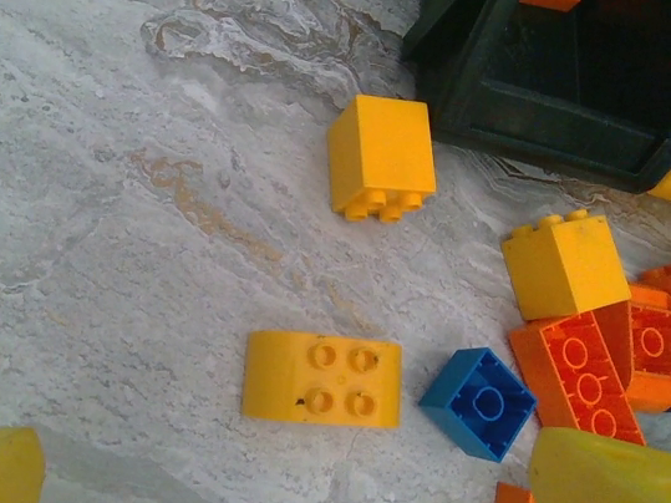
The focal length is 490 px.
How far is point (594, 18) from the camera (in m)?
0.26
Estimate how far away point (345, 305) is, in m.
0.20
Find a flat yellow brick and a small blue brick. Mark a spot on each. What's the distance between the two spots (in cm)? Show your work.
Flat yellow brick: at (323, 377), depth: about 17.6 cm
Small blue brick: at (478, 401), depth: about 19.8 cm
Gap in the image plane: about 6.7 cm
Depth gap = 19.8 - 17.6 = 2.2 cm
Distance = sqrt(gap in the image plane^2 + depth gap^2) = sqrt(6.7^2 + 2.2^2) = 7.1 cm
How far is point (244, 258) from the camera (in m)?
0.20
